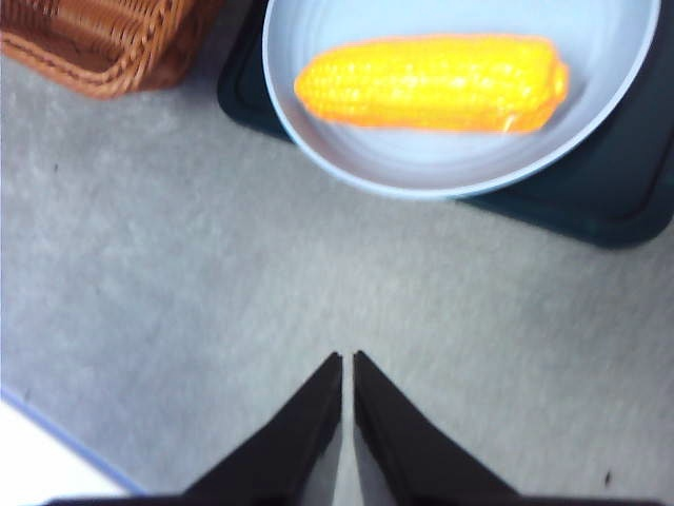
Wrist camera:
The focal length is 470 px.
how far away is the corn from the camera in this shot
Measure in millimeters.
217 mm
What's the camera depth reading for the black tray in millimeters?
232 mm
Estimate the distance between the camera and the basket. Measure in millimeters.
340 mm
